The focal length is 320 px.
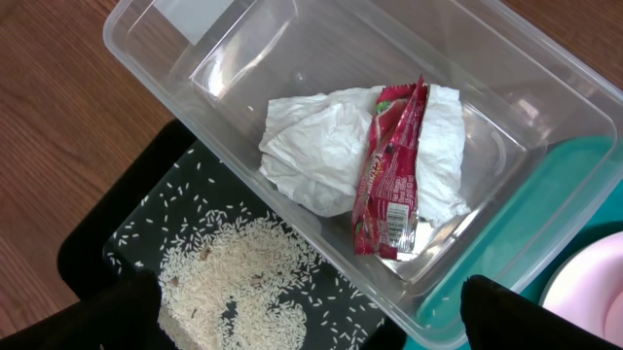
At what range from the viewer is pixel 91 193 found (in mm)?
326

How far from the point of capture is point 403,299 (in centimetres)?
26.8

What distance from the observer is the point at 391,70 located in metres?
0.30

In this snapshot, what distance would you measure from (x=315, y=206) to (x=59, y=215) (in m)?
0.28

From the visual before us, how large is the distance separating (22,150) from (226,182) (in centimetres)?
23.5

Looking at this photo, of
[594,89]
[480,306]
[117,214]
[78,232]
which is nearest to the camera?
[480,306]

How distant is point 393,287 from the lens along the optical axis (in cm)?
27.0

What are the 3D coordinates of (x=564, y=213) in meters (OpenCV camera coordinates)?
(0.147, 0.022, 0.184)

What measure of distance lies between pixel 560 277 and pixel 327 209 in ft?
0.63

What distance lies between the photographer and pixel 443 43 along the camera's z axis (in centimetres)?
26.5

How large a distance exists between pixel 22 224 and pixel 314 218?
321mm

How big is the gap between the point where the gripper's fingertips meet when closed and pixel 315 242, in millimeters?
102

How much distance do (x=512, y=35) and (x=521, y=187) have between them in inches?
5.07

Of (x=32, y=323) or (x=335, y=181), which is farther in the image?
(x=32, y=323)

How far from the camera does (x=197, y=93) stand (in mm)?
309

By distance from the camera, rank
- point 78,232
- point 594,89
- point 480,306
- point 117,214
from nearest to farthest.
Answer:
1. point 480,306
2. point 594,89
3. point 78,232
4. point 117,214

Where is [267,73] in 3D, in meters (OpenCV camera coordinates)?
(-0.045, -0.101, 0.309)

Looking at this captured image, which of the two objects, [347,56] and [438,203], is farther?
[347,56]

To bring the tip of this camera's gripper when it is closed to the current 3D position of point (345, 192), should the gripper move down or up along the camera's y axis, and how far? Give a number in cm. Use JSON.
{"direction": "up", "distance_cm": 2.1}

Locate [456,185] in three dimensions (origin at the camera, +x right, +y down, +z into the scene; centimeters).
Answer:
(11.8, 0.7, 25.9)

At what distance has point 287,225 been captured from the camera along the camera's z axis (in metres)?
0.30

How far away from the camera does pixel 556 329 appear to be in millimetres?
62

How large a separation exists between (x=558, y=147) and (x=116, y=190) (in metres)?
0.38

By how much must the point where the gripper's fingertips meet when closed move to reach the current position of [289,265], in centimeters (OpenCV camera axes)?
(-2.0, 5.0, 19.8)

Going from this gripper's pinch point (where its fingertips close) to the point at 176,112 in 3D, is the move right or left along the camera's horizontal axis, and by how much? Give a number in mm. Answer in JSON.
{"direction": "left", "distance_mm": 90}

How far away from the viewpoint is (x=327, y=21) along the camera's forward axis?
1.011 feet

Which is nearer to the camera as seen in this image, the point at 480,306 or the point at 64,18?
the point at 480,306
